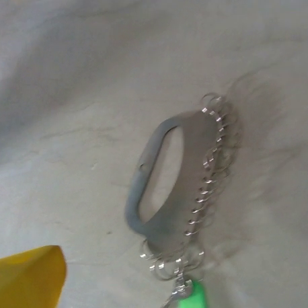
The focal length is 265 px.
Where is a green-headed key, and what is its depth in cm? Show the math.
Location: (196, 304)
Opposite edges: (179, 300), (204, 300)
Apparent size = 204 - 179 = 25 px
Real size ≈ 2.2 cm
Distance = focal length × real size / apparent size = 265 × 2.2 / 25 = 23.3 cm
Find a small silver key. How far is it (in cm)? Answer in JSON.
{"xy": [170, 301], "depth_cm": 22.7}
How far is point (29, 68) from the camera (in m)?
0.379
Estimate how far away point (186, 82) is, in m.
0.292
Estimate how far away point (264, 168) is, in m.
0.239
